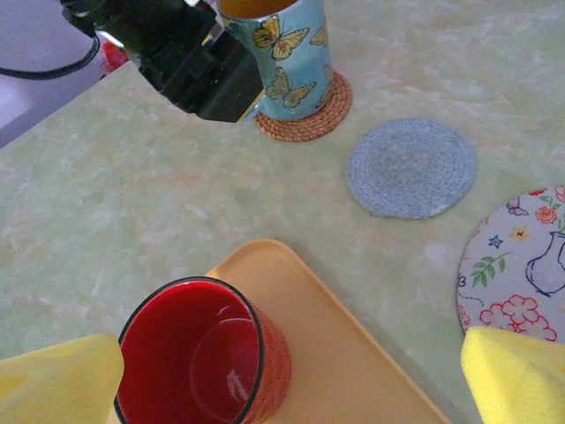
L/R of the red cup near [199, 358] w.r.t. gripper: Left
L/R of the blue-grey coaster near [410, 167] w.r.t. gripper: Right
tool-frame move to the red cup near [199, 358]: Left by 0.067 metres, down by 0.136 metres and forward by 0.119 metres
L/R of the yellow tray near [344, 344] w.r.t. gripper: Right
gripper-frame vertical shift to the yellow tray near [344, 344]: Down by 0.117 metres
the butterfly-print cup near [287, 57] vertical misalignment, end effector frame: Up by 0.070 metres
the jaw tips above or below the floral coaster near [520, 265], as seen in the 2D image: Below
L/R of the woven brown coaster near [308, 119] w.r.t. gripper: Right
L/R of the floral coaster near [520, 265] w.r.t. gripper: Right
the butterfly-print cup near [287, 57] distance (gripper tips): 0.251 metres
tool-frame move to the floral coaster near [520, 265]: Right by 0.168 metres, down by 0.065 metres and forward by 0.138 metres
